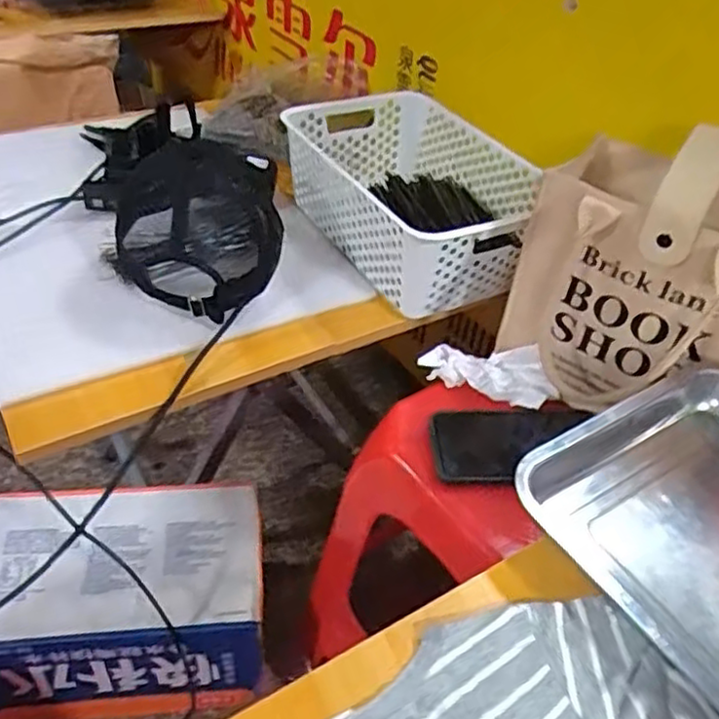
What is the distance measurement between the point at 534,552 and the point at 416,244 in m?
0.308

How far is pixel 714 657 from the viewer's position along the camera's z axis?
43.2cm

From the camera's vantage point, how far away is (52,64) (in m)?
1.060

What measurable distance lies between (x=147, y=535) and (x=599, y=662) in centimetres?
60.3

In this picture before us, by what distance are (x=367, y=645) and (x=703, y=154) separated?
1.431ft

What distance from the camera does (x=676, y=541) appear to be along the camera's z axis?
1.599 ft

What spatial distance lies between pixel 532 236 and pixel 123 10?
918 mm

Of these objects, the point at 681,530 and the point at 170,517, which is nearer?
the point at 681,530

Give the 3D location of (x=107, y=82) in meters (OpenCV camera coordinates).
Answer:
(-0.405, -0.446, 1.127)

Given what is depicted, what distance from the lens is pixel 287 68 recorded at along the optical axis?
3.468 ft

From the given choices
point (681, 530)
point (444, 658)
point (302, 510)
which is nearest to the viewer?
point (444, 658)

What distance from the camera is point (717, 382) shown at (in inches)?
22.41

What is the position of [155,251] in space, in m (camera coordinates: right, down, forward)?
(-0.211, -0.111, 0.723)

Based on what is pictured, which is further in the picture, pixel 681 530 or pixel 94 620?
pixel 94 620

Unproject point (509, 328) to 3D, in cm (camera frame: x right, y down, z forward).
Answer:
(15.0, -3.1, 70.3)

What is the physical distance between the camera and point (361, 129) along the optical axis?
0.877 metres

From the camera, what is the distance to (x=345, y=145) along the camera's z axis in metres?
0.881

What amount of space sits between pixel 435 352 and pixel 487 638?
0.311 metres

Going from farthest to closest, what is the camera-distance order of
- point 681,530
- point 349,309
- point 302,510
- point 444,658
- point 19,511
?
point 302,510
point 19,511
point 349,309
point 681,530
point 444,658

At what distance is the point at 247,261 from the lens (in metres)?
0.762

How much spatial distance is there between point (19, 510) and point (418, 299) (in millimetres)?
560

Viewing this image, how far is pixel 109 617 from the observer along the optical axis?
2.538 feet

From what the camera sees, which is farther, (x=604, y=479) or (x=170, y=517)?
(x=170, y=517)
